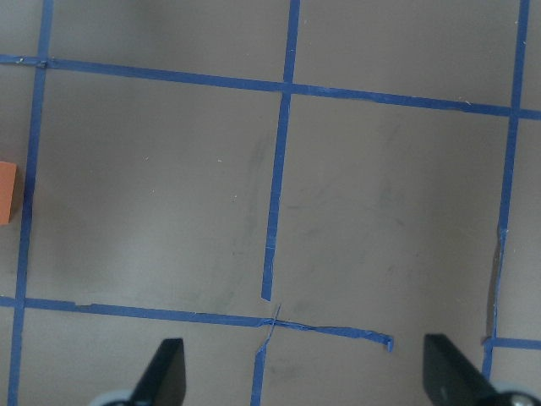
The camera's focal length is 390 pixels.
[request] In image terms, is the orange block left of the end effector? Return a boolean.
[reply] true
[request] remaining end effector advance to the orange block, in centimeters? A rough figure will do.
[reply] Approx. 22cm.
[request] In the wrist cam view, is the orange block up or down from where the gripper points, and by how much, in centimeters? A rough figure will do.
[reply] About 7cm up.
